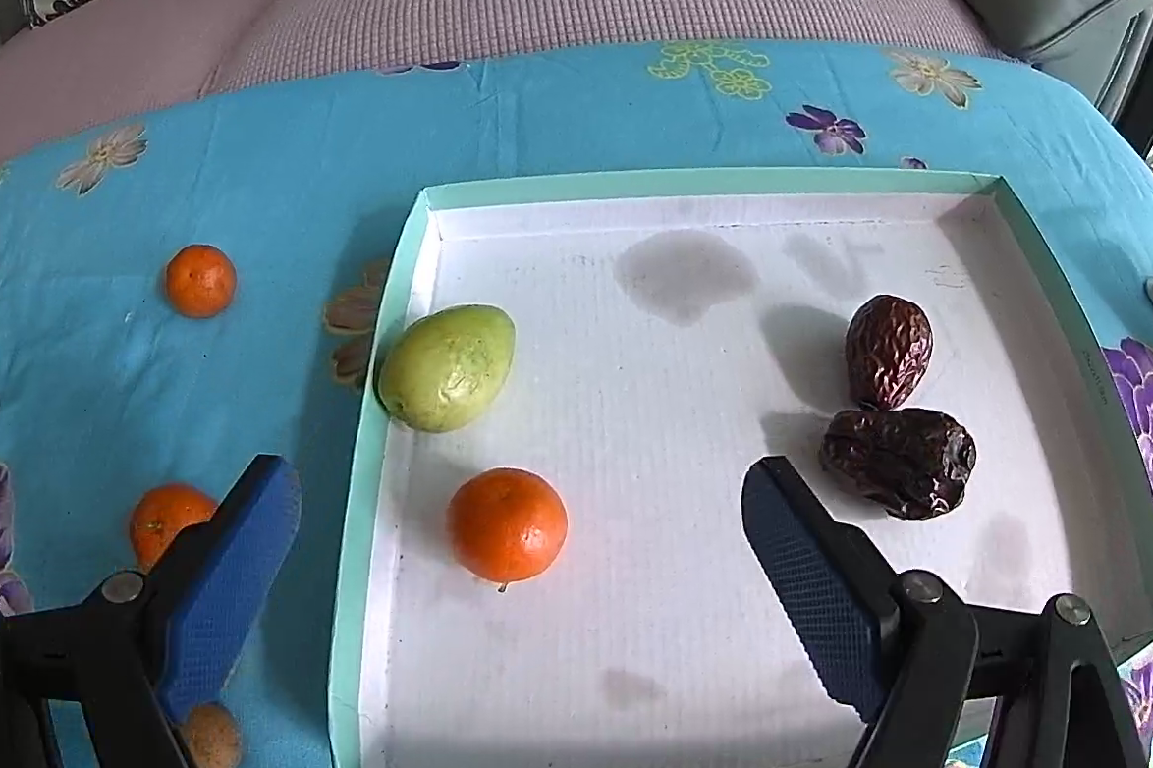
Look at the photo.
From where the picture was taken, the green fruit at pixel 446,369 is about 18.9 centimetres away.
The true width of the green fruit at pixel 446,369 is 3.7 centimetres.
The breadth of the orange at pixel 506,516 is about 3.4 centimetres.
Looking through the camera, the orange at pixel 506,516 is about 16.1 centimetres away.
